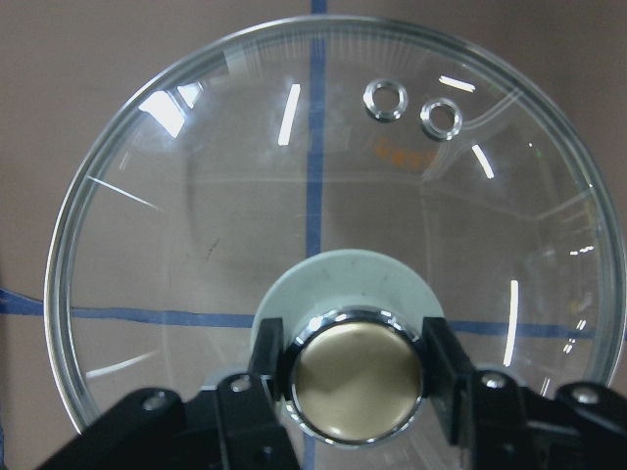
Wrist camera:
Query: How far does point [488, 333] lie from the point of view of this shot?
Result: 31.5 cm
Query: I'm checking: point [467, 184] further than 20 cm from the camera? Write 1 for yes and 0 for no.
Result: 1
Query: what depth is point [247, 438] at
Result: 8.4 cm
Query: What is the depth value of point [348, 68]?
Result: 25.9 cm
